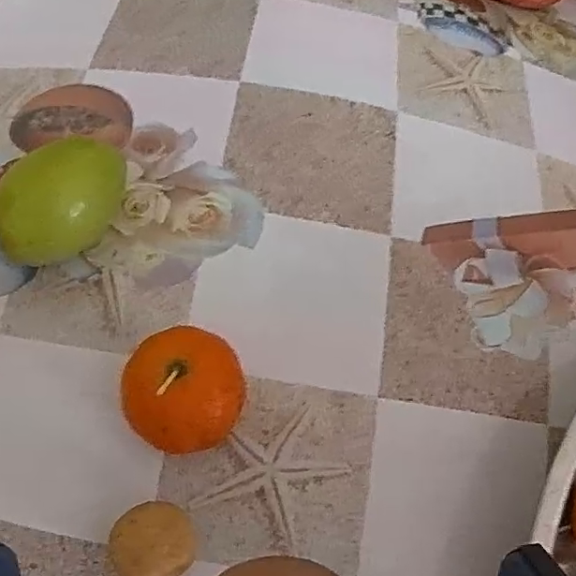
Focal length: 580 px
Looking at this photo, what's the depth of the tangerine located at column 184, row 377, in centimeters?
~15.8 centimeters

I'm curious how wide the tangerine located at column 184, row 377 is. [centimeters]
~3.6 centimeters

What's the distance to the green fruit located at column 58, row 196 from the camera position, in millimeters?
~168 millimeters

